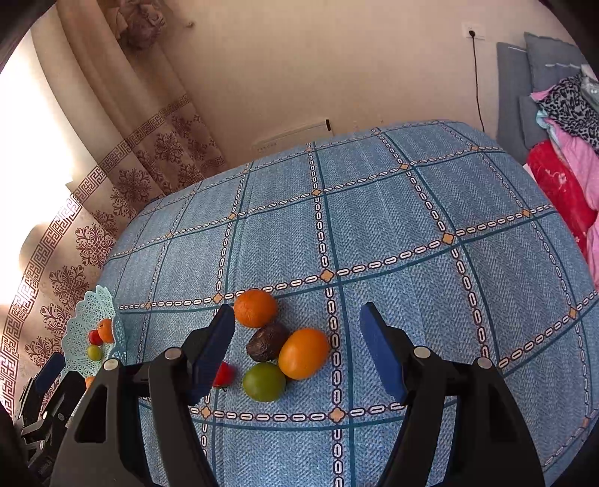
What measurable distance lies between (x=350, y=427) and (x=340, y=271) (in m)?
0.146

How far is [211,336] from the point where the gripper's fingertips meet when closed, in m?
0.056

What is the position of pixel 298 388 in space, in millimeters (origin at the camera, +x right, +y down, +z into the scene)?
(1, 119, 169)

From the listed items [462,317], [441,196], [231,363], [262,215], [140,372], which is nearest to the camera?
[140,372]

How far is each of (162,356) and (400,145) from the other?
14.85 inches

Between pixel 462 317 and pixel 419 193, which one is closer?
pixel 462 317

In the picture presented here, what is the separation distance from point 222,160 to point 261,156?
216 mm

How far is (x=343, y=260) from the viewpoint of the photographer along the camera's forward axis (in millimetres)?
230

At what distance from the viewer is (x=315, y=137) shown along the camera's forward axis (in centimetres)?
110.3

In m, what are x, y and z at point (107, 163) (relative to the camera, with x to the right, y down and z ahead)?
(-0.569, -0.251, 0.482)

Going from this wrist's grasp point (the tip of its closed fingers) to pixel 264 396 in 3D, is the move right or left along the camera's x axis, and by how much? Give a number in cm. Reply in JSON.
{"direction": "left", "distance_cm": 2.7}

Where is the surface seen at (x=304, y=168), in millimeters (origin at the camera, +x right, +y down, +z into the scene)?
(12, -127, 357)

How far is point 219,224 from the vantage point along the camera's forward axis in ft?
1.095

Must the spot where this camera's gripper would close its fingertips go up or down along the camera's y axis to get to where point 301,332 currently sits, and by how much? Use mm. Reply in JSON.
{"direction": "down", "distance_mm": 30}

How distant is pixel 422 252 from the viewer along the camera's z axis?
20.0 cm

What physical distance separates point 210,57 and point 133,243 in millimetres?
942

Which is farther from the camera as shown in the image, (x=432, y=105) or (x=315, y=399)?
(x=432, y=105)

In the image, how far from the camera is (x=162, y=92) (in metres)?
0.755

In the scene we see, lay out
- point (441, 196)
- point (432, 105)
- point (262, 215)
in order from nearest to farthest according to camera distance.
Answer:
point (441, 196) → point (262, 215) → point (432, 105)

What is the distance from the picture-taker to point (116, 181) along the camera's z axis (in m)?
0.526

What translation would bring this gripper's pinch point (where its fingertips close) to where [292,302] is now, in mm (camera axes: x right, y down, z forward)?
(-6, 18, 93)

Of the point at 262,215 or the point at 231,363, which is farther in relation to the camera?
the point at 262,215

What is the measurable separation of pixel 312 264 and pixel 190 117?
1088 millimetres

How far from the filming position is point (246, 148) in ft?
3.806

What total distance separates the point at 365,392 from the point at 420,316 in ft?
0.254

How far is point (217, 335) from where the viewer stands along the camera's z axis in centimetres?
9.0

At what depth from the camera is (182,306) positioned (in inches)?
10.29
